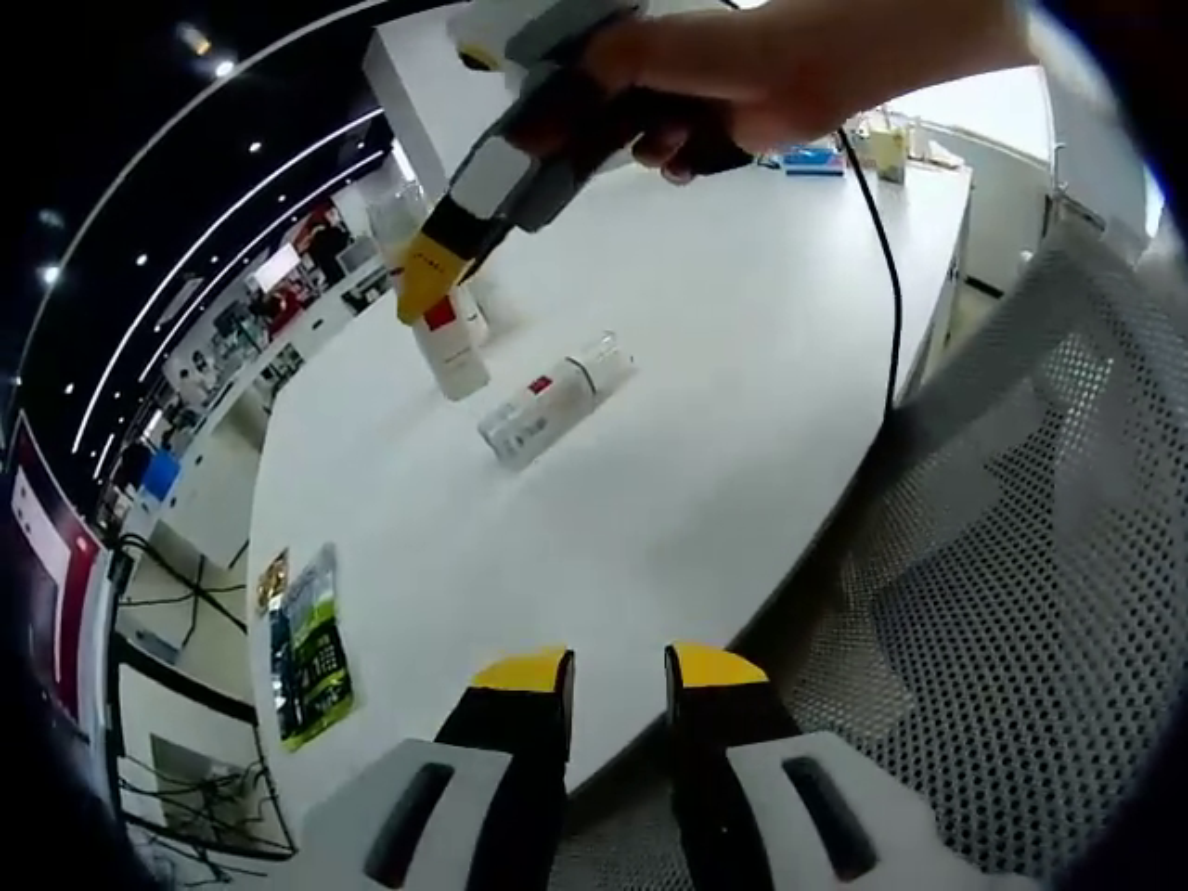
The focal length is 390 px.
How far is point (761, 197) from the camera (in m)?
0.511
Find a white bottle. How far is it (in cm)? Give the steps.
Pixel: (542, 413)
Opposite edges: (493, 450), (621, 351)
Size in pixels = sqrt((621 - 493)^2 + (450 - 351)^2) = 162 px
Actual size: about 11.5 cm
Distance = focal length * actual size / size in pixels = 390 * 11.5 / 162 = 27.7 cm
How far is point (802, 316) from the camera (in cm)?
27.4
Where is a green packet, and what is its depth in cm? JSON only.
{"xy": [310, 678], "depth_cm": 19.4}
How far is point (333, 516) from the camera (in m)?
0.304
